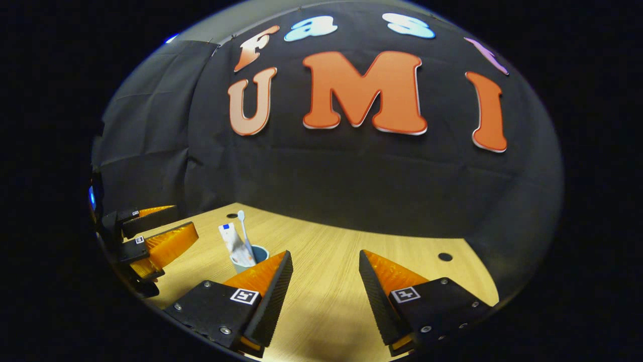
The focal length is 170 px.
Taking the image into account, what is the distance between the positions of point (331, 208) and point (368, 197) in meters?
0.137

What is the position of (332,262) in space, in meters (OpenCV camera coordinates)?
(0.027, 0.249, 0.417)

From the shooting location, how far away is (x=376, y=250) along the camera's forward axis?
18.35 inches

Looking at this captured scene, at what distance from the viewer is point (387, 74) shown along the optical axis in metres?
0.302

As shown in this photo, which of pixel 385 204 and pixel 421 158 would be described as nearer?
pixel 421 158

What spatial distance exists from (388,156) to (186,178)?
1033mm

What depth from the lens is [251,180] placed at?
2.145 ft

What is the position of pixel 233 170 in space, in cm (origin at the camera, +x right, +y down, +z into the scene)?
(-43.3, -8.4, 69.2)

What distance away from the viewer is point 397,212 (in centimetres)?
44.4

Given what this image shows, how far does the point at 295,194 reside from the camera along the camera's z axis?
1.915 ft

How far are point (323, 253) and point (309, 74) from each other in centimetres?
64.4

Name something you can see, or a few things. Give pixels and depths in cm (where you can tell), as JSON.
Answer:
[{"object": "desktop", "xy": [326, 281], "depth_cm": 33.5}, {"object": "cup", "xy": [256, 254]}]

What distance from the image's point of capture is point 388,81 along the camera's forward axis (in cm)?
31.2

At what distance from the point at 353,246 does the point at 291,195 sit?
307mm

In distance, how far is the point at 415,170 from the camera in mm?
376

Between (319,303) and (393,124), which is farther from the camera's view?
(393,124)

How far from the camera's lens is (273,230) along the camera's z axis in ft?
1.933

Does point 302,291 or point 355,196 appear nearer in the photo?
point 302,291
